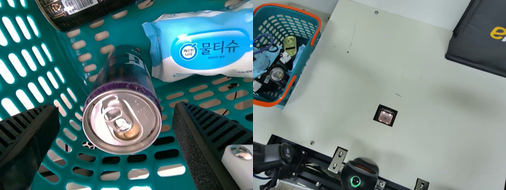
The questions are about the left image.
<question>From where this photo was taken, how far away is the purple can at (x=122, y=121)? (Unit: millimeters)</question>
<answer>105 mm</answer>
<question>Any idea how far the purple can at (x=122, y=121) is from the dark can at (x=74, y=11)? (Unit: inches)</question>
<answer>5 in</answer>
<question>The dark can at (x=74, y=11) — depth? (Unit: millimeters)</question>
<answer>156 mm</answer>
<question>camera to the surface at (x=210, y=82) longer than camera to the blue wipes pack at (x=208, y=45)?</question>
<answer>yes</answer>
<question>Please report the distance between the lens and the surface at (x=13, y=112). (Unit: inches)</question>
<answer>6 in</answer>
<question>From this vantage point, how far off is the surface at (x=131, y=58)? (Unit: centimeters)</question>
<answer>16 cm</answer>
